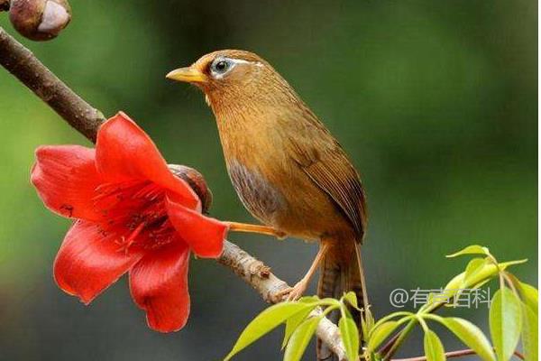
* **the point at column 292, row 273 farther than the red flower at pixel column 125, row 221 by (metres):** 0.336
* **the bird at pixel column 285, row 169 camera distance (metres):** 0.884
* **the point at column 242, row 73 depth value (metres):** 0.856
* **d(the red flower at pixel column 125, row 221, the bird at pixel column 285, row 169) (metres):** 0.181
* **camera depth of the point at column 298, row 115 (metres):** 0.904
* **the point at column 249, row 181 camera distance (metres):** 0.851
